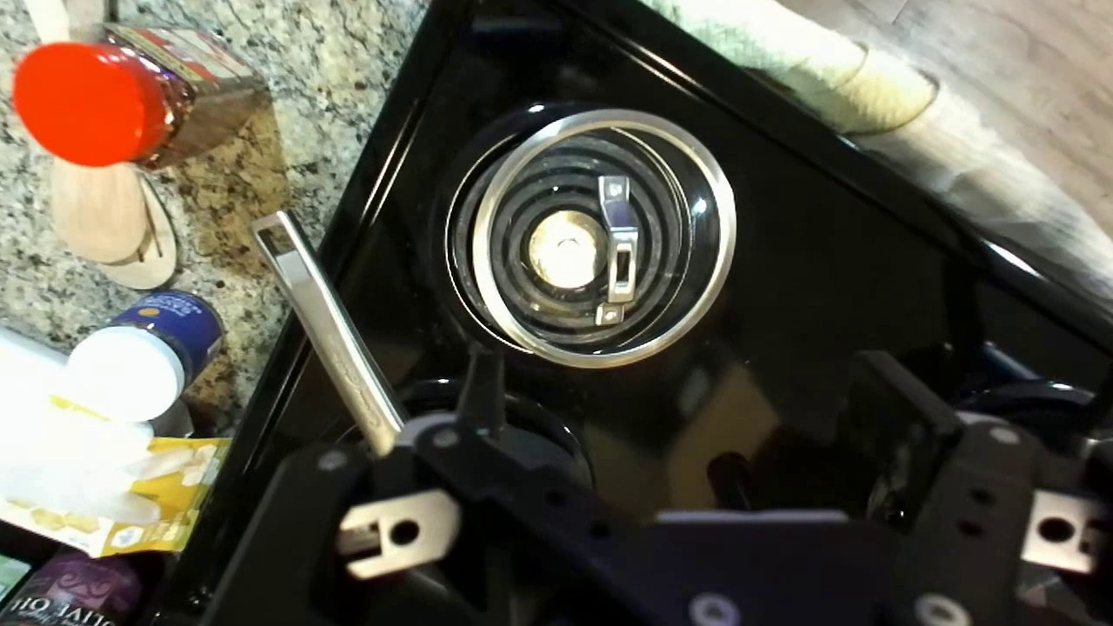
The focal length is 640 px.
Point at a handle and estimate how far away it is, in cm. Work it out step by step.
Position in the image: (357, 376)
Edges: (311, 342), (350, 320)
Span in the image = √((350 - 311)² + (342 - 320)²) = 45 px
True span ≈ 2.2 cm
Distance = focal length × true span / span in the image = 640 × 2.2 / 45 = 31.3 cm
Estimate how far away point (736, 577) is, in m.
0.079
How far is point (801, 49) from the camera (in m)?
0.462
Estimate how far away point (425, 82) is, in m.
0.381
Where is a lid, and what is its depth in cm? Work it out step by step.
Position in the image: (87, 92)
Edges: (87, 165), (93, 44)
Span in the image = √((93 - 87)² + (165 - 44)²) = 121 px
True span ≈ 5.4 cm
Distance = focal length × true span / span in the image = 640 × 5.4 / 121 = 28.6 cm
